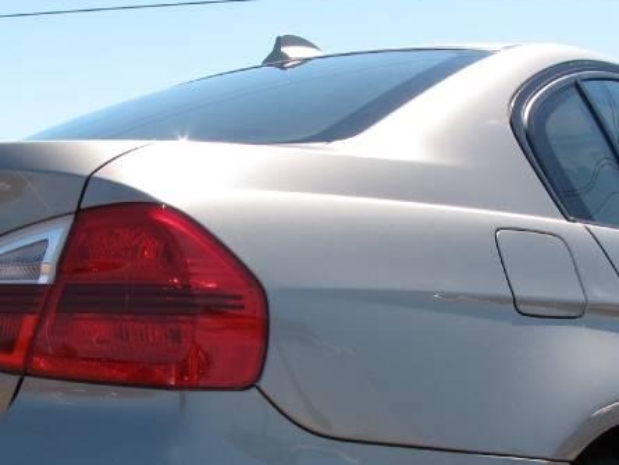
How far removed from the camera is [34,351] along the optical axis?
1.80m

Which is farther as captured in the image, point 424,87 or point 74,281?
point 424,87

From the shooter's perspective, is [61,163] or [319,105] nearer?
[61,163]

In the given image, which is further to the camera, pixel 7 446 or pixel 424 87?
pixel 424 87

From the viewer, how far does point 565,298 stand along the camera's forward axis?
2240 millimetres

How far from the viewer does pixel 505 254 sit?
7.14ft

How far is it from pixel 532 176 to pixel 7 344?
1100 millimetres

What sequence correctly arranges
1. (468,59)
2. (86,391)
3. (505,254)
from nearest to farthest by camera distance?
(86,391) < (505,254) < (468,59)

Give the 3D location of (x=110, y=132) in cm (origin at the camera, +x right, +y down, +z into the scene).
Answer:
(-44, -22, 270)

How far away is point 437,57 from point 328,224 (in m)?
0.95

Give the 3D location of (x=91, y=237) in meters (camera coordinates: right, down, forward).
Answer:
(-0.33, 0.01, 1.83)

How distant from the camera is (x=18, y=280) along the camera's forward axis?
185 cm

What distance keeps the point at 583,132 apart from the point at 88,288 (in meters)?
1.35

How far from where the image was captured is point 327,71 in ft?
9.56

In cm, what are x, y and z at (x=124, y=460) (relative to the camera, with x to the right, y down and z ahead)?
(-26, 32, 168)

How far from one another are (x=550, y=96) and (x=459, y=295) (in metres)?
0.79

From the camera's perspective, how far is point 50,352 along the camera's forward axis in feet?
5.88

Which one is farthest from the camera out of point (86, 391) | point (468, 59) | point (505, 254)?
point (468, 59)

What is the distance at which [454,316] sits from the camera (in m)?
2.01

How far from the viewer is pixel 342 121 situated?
2.36 metres

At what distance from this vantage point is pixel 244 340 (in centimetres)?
176

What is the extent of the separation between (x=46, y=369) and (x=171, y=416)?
22cm

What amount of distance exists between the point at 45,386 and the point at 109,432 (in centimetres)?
14
